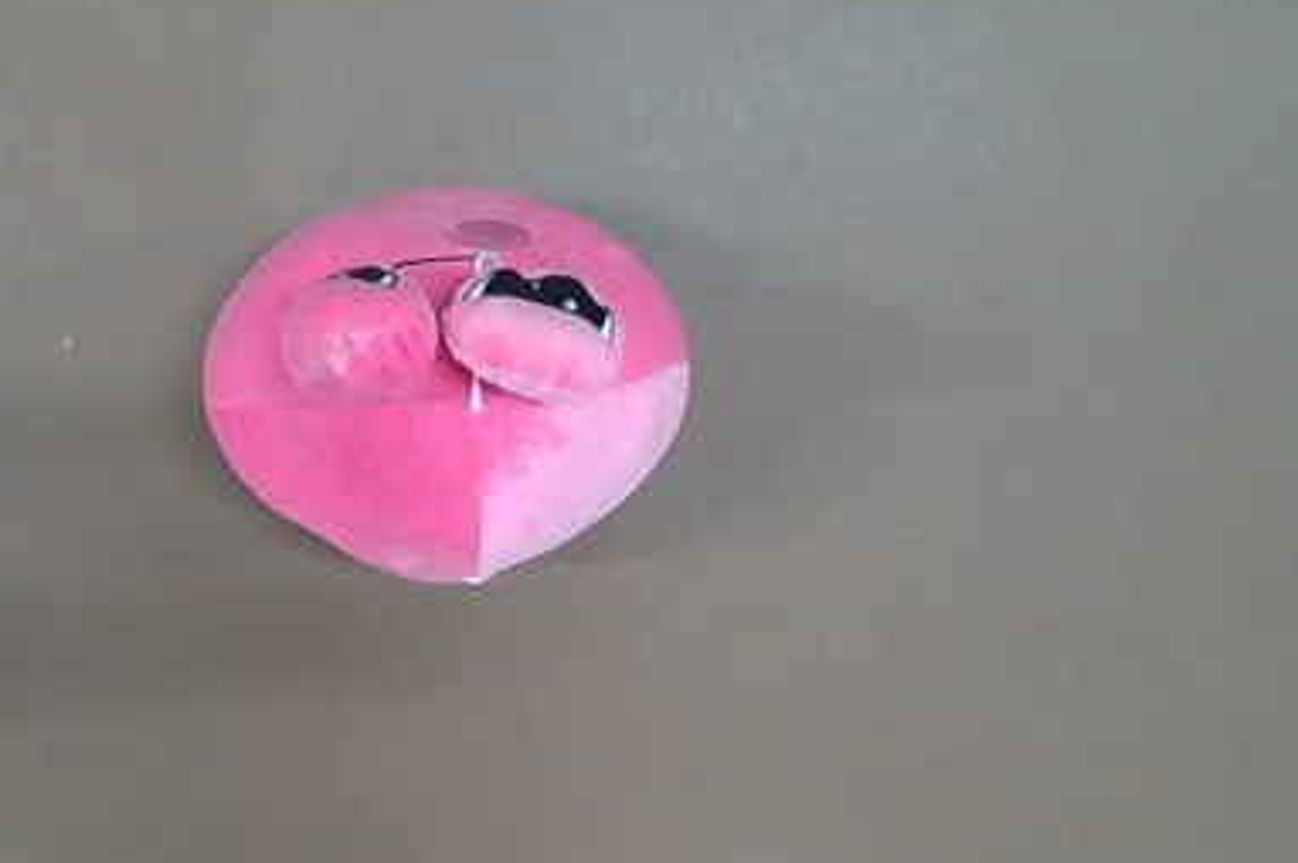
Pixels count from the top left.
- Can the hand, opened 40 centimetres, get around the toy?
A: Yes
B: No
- A
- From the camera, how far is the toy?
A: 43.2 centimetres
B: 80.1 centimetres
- A
